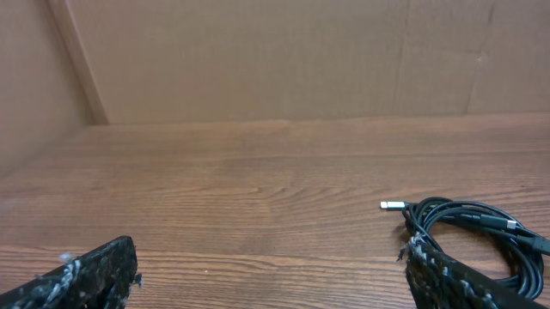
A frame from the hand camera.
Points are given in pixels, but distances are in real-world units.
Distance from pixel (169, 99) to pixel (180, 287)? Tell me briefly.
That's roughly 46.0cm.

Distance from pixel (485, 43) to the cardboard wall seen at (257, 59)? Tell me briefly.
That's roughly 42.8cm.

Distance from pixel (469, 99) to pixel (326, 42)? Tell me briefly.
That's roughly 31.2cm.

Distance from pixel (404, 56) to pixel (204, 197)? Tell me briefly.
That's roughly 45.1cm.

